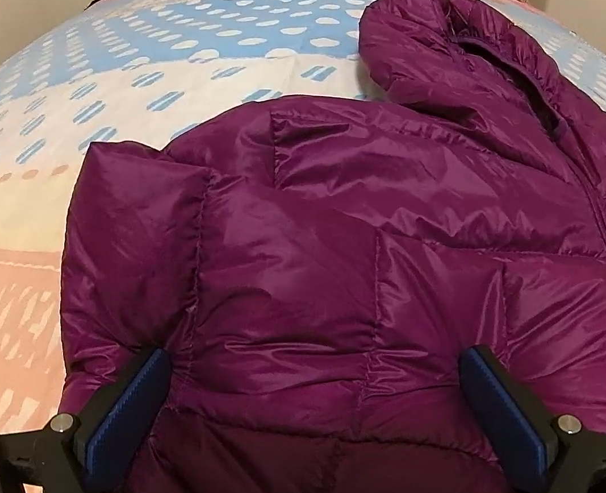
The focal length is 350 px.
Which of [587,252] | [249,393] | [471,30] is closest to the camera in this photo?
[249,393]

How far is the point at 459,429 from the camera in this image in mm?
80

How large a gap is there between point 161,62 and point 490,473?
38.3 centimetres

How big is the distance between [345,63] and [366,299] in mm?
254

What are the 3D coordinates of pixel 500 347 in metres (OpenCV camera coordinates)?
(0.064, 0.033, 0.099)

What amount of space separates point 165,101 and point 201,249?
0.186m

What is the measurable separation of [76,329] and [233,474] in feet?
0.226

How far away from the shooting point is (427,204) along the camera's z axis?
0.406 ft

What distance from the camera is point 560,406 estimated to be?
0.083 metres

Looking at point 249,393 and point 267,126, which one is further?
point 267,126

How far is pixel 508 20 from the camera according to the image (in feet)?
0.844

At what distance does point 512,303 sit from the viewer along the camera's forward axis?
104mm

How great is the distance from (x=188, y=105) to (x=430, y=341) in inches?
8.71

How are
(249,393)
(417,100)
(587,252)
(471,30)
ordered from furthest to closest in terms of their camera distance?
(471,30) > (417,100) > (587,252) > (249,393)

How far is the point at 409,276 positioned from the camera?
106mm

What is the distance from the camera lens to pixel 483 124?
0.484ft

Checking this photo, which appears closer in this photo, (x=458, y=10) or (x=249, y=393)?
(x=249, y=393)

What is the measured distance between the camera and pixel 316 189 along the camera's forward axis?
0.131 m

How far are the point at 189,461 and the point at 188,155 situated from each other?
111 millimetres

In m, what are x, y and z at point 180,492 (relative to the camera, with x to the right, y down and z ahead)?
(-0.032, 0.063, 0.070)

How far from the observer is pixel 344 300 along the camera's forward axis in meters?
0.099

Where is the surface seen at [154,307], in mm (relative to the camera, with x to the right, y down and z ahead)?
(-46, 19, 100)
